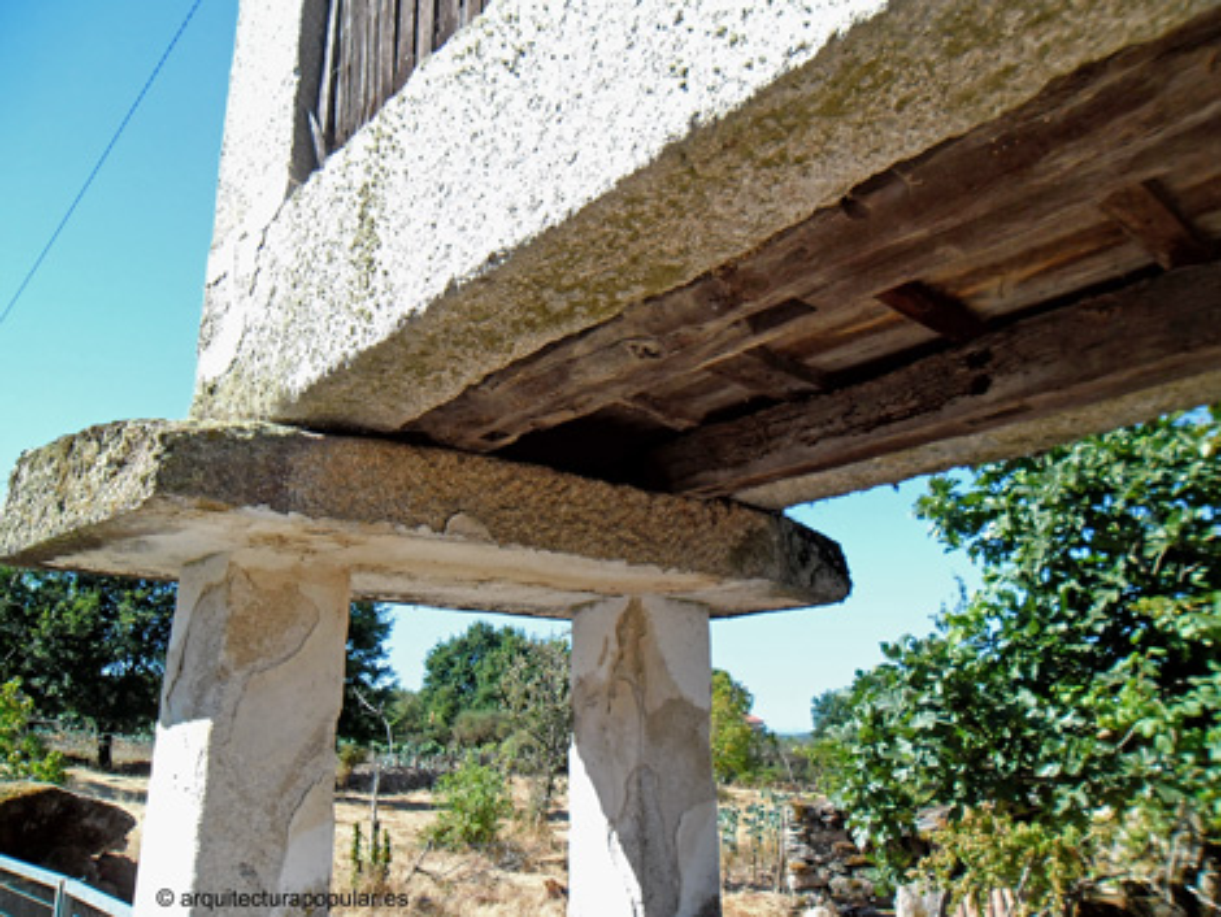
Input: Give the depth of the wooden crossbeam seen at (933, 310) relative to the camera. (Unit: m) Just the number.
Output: 2.467
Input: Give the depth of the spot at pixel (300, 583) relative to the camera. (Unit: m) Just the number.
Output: 3.145
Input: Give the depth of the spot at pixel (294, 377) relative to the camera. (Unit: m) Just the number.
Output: 2.669
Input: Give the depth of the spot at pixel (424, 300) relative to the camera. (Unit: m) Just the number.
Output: 2.264
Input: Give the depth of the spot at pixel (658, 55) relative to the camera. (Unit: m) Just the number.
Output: 1.893
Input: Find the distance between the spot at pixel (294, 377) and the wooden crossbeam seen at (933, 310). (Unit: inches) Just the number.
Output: 63.1
